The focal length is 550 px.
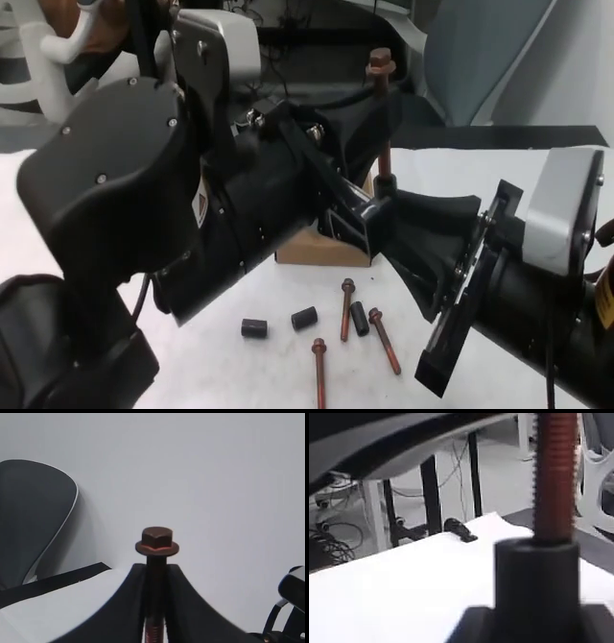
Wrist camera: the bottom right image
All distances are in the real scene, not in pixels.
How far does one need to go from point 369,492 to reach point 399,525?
63.2 centimetres

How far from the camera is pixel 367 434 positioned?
111 mm

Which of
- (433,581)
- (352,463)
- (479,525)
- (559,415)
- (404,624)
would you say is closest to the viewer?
(559,415)

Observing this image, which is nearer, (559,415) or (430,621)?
(559,415)

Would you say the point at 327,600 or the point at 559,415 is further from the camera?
the point at 327,600

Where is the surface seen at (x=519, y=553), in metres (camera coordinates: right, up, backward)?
(0.011, -0.005, -0.107)

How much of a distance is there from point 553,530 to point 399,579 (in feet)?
2.141

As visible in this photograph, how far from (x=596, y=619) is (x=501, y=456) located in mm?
3812

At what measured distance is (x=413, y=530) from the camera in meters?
2.577

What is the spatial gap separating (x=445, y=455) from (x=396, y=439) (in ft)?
11.551

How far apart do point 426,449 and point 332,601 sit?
60.3cm

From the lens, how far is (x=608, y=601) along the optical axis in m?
0.642

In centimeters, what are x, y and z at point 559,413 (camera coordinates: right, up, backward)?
(1.9, 2.3, -10.6)

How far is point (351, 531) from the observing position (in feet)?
9.063

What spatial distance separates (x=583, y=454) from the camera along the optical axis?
165.5 centimetres

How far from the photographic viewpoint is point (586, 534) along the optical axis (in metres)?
0.828

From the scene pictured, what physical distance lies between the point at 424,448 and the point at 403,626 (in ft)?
1.727

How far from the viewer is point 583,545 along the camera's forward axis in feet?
2.592

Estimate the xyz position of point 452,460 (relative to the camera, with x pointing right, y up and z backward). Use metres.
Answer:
(-0.057, 0.428, -3.514)

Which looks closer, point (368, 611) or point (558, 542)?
point (558, 542)

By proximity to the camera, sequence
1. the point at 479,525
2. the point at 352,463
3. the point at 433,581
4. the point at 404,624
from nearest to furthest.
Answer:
1. the point at 352,463
2. the point at 404,624
3. the point at 433,581
4. the point at 479,525

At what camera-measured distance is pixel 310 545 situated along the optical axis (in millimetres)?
2240

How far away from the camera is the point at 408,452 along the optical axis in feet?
0.450
